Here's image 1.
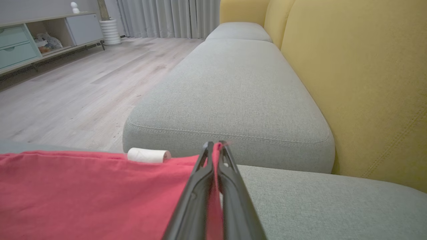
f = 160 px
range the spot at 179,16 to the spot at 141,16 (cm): 76.0
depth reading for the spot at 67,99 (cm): 122.0
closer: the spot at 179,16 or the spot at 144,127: spot at 144,127
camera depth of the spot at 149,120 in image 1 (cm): 41.5
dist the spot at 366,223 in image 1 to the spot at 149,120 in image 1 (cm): 44.0
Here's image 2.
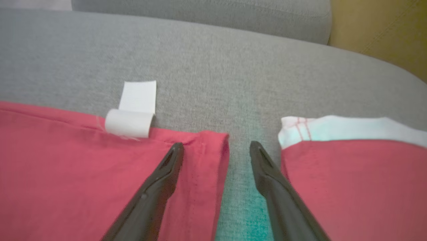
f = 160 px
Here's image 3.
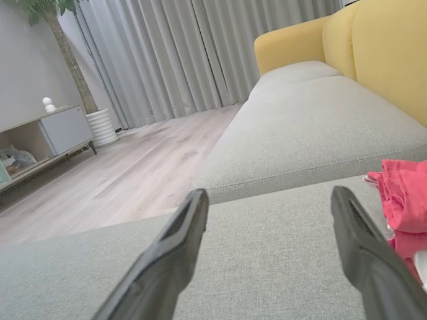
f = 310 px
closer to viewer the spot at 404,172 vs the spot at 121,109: spot at 404,172
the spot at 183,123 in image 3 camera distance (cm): 346.3
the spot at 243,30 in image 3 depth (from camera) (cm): 347.2
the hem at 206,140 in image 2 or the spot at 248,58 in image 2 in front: hem at 206,140 in image 2
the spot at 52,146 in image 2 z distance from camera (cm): 10.1
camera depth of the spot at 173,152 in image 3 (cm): 241.7
